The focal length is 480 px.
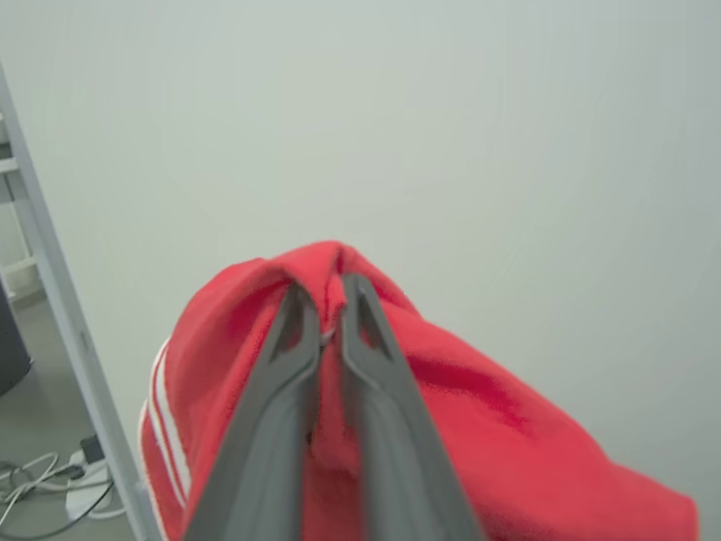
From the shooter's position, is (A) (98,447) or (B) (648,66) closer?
(B) (648,66)

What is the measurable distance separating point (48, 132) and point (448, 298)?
536 mm

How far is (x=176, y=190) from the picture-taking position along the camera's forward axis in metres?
0.567

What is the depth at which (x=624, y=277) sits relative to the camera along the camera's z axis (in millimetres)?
488

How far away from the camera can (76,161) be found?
23.04 inches

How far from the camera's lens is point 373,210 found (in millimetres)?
523

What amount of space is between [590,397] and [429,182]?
295mm

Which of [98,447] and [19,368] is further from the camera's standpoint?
[19,368]

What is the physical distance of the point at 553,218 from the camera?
484 mm

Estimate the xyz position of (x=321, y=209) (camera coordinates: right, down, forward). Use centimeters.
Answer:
(-4.4, -6.8, 53.5)

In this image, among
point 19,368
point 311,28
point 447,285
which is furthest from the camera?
point 19,368

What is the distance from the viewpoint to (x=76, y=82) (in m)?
0.550

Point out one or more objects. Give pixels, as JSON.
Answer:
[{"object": "garment", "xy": [497, 466]}]

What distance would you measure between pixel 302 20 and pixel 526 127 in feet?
0.814

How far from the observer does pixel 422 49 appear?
18.17 inches

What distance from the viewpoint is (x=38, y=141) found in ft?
1.928

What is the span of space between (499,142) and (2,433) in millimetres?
1636

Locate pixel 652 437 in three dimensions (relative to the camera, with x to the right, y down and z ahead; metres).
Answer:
(0.321, 0.184, 0.535)
